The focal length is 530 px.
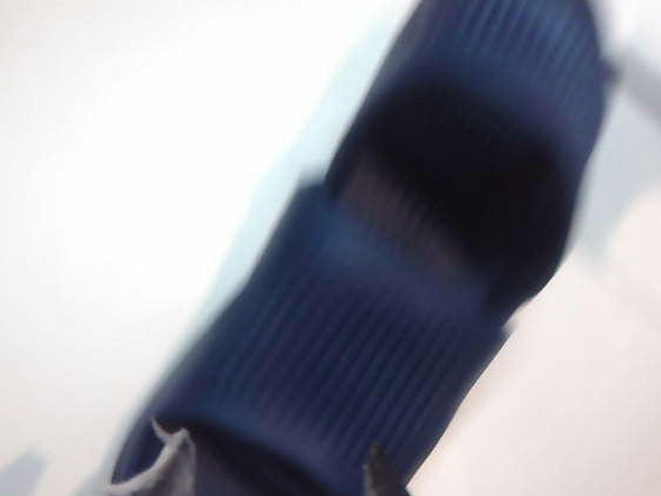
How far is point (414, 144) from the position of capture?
0.708ft

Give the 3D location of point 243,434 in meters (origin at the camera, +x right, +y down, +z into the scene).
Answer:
(-0.031, 0.067, 0.193)

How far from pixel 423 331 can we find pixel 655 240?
225mm

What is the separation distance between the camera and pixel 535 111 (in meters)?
0.20

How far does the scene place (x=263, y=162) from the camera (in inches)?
11.21

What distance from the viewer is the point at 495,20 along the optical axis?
0.21 metres

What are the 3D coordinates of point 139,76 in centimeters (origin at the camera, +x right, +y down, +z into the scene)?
(-9.9, -8.9, 27.9)

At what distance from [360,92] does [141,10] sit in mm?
127

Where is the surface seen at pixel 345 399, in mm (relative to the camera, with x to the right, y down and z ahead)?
(6, 57, 201)

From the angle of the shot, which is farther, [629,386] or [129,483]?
[629,386]

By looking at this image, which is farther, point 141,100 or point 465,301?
point 141,100

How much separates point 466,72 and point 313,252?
0.09 meters

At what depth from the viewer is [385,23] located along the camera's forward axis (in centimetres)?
33.4

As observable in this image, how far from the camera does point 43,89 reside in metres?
0.26

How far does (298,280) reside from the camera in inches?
8.05

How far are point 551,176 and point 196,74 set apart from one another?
0.19 meters

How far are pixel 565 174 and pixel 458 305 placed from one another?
0.211 feet

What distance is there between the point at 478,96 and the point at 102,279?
0.592ft

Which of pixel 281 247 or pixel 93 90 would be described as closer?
pixel 281 247

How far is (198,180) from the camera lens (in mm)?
272

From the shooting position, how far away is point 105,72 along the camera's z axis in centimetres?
27.4
